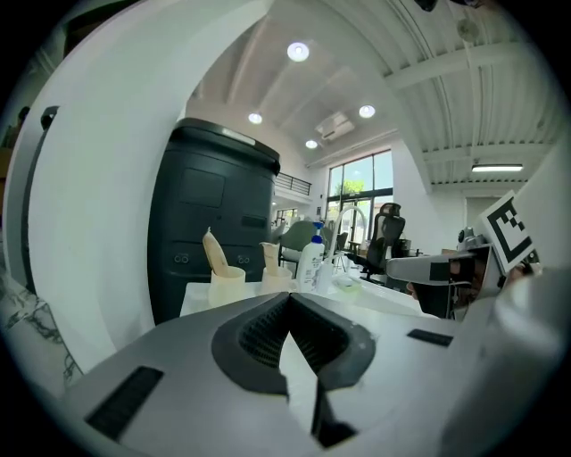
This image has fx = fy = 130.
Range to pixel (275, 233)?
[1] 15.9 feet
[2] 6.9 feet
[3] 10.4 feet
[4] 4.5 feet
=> 4
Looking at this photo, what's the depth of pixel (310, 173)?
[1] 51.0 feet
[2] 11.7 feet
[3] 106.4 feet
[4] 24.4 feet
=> 4
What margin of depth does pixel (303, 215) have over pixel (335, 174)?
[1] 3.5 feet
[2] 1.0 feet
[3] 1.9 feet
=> 1
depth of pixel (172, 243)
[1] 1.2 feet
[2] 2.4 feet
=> 1
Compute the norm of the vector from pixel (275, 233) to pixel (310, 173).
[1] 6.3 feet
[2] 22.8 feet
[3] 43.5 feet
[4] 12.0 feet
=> 2
